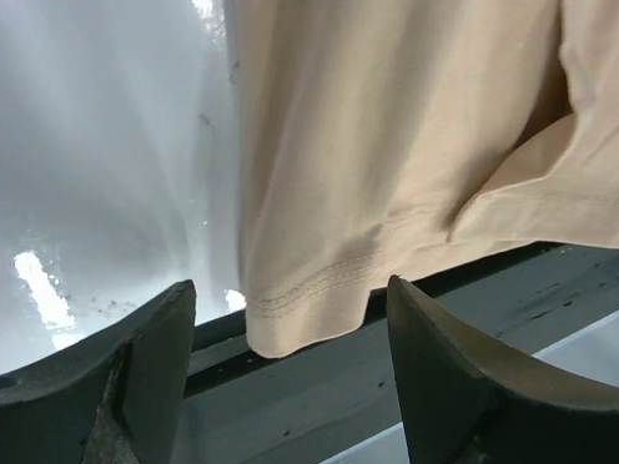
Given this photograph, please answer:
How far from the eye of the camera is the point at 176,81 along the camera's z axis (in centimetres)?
12.0

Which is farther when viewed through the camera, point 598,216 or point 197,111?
point 598,216

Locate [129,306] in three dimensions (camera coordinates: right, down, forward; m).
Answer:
(-0.058, 0.024, 0.156)

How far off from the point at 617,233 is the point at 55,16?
0.785 ft

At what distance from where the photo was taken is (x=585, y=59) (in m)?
0.183

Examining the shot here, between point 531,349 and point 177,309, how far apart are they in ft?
0.988

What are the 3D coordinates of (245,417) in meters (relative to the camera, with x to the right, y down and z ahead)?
(-0.030, 0.086, 0.226)

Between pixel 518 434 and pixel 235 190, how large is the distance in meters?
0.106

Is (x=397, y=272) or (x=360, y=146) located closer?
(x=360, y=146)

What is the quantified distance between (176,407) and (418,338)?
0.211 ft

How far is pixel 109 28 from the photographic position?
0.105m

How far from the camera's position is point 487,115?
0.182 m

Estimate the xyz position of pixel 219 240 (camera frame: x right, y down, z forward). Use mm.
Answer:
(-29, 3, 158)

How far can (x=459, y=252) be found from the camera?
0.222 m

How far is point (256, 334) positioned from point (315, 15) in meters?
0.099

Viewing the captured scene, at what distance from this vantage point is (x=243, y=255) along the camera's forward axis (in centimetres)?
16.5

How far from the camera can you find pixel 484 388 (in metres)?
0.075

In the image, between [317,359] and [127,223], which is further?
[317,359]

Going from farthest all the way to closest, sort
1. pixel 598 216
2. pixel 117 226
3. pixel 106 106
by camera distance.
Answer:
pixel 598 216
pixel 117 226
pixel 106 106

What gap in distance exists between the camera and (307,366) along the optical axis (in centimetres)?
22.7

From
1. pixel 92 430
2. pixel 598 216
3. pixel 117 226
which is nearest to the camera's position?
pixel 92 430

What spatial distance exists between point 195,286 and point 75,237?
45 millimetres

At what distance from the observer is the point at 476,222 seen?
207 millimetres
